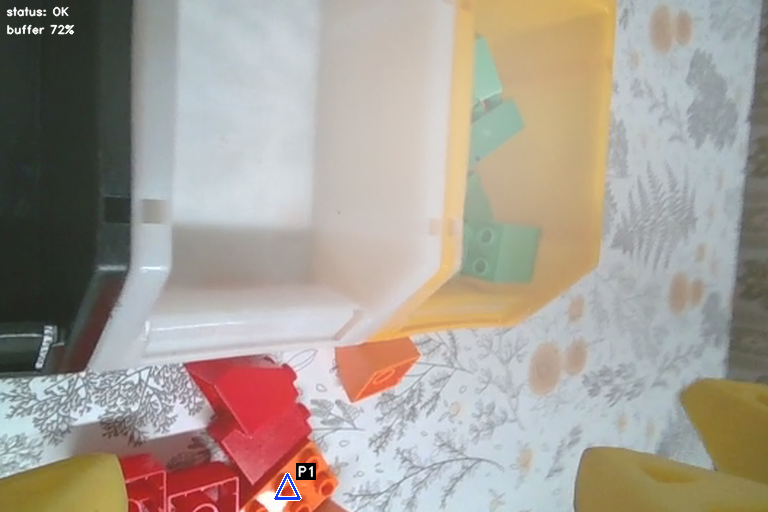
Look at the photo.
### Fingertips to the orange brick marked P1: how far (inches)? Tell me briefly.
My estimate: 7.3in.

